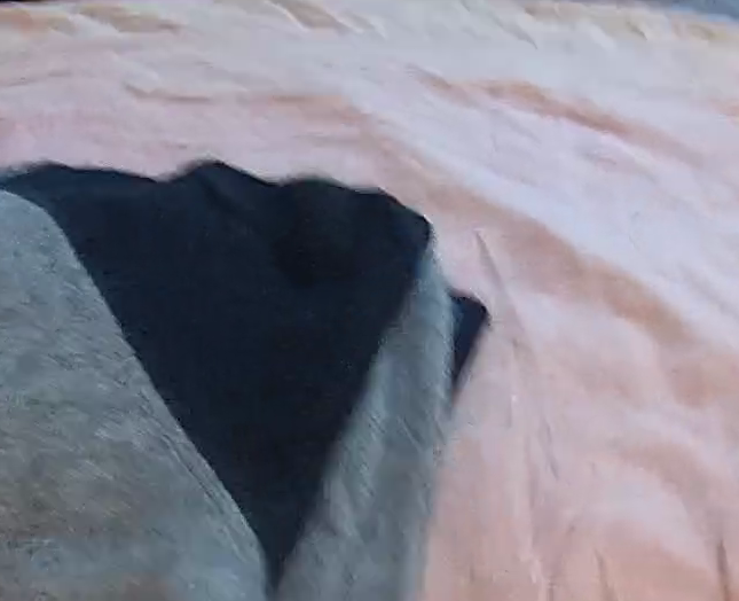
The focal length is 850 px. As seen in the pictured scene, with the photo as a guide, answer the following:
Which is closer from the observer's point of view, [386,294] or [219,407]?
[219,407]

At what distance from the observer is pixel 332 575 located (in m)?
0.133

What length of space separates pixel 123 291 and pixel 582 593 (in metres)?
0.123

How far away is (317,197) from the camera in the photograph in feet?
0.780

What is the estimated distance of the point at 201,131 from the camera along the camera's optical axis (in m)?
0.361

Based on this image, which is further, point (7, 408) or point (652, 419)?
point (652, 419)

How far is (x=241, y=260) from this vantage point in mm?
213

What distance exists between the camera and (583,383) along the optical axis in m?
0.218

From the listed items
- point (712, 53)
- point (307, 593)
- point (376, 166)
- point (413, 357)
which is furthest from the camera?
point (712, 53)

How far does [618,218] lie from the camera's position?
29.4 cm

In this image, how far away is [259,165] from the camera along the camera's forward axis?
0.330 meters

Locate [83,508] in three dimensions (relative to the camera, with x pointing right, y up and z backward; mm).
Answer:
(-50, -36, -139)

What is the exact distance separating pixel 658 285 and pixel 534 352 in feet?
0.190

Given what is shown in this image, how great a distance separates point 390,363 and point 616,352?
0.265 feet

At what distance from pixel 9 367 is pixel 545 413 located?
0.126m

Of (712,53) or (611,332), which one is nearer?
(611,332)

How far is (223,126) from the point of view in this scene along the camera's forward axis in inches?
14.29

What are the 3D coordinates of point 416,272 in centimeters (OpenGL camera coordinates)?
(1.2, 0.7, -21.2)

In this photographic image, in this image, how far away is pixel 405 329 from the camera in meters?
0.194

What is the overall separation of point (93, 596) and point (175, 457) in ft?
0.110

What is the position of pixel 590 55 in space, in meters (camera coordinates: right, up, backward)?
(0.126, 0.138, -0.453)

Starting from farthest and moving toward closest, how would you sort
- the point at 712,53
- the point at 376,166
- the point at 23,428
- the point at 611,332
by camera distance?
the point at 712,53 > the point at 376,166 > the point at 611,332 > the point at 23,428

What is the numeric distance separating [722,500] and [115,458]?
134 millimetres
